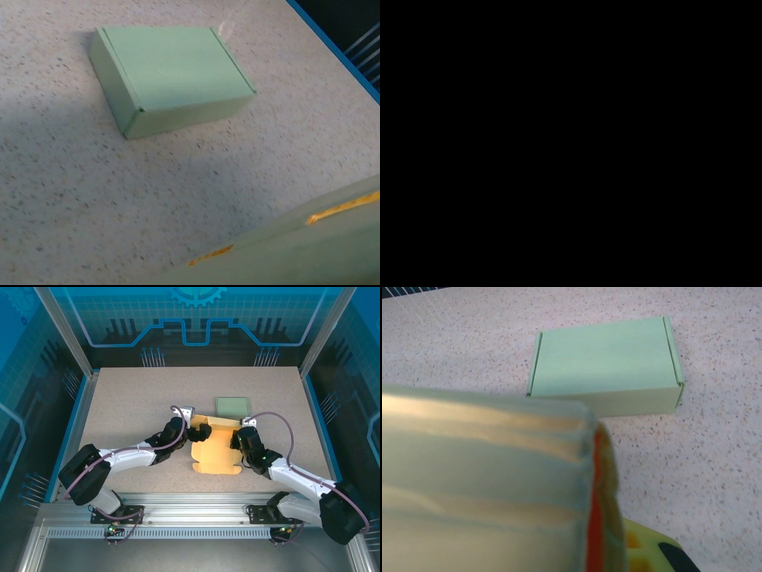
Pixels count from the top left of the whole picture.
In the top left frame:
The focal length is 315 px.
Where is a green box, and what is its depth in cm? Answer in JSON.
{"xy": [171, 77], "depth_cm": 30.1}
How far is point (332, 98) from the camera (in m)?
0.473
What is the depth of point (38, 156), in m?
0.250
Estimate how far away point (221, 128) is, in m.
0.347
